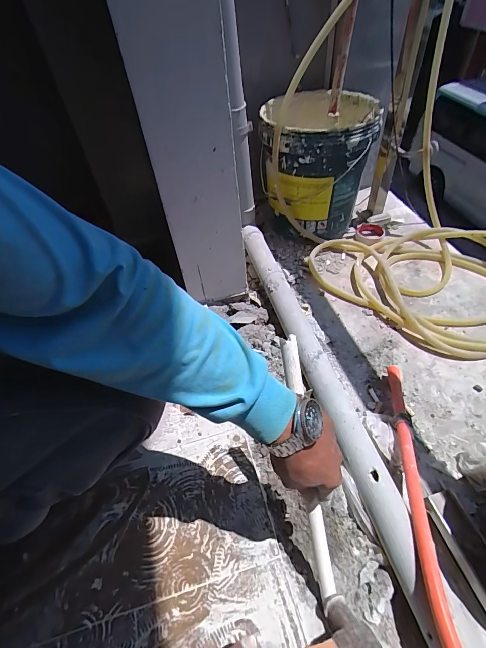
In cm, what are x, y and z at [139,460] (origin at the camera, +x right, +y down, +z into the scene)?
(-17.9, 23.6, 57.9)

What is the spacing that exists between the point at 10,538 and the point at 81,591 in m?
0.129

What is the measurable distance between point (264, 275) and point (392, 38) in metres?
0.645

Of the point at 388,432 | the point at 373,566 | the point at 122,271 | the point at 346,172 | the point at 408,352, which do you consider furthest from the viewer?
the point at 346,172

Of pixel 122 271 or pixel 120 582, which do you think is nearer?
pixel 122 271

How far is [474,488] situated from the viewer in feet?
1.849

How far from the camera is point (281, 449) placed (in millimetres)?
344

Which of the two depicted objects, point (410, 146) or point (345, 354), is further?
point (410, 146)

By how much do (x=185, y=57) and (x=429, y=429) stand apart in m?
0.736

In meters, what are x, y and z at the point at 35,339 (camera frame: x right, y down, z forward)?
(-0.163, 0.012, 0.262)

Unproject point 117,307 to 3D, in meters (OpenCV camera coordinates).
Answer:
(-0.103, -0.014, 0.274)

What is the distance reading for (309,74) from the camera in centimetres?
91.6

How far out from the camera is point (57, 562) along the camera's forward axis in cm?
49.4

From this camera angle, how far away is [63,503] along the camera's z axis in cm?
54.8

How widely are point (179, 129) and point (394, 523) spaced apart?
701 mm

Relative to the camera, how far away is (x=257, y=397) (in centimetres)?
32.3

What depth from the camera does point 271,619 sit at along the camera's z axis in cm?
43.8

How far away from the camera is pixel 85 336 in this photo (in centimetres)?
27.2

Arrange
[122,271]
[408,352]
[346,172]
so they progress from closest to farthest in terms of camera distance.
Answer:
[122,271] → [408,352] → [346,172]

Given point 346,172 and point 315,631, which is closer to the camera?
point 315,631

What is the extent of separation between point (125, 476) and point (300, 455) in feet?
1.157

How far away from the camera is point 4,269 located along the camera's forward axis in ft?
0.703

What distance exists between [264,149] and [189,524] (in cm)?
88.6
